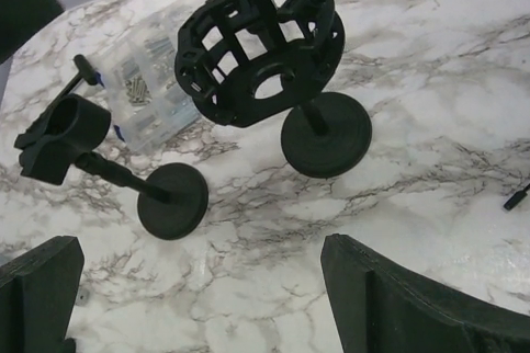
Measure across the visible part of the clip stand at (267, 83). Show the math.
Actual size ≈ 8.8 cm
Edge pixels: (195, 104), (338, 63)
Size in the image = √((338 − 195)² + (104 − 63)²) = 149 px
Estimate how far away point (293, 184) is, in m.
0.535
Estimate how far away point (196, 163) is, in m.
0.610
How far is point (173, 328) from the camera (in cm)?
55.4
